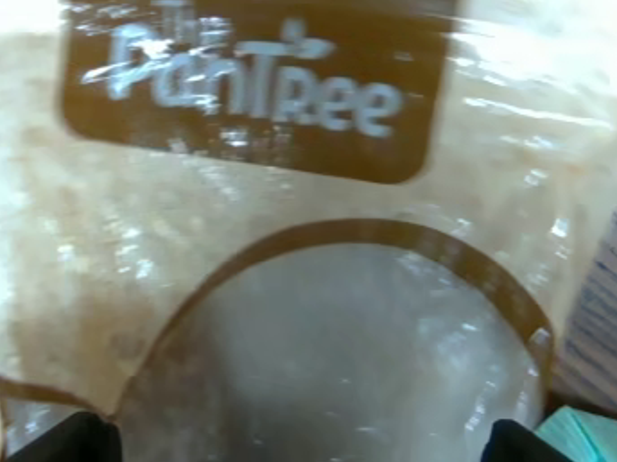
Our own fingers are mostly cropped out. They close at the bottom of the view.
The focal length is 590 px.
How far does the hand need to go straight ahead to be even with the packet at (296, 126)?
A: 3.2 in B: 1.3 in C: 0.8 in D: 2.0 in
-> D: 2.0 in
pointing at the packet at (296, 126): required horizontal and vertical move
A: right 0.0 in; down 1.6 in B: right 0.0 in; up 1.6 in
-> B: right 0.0 in; up 1.6 in
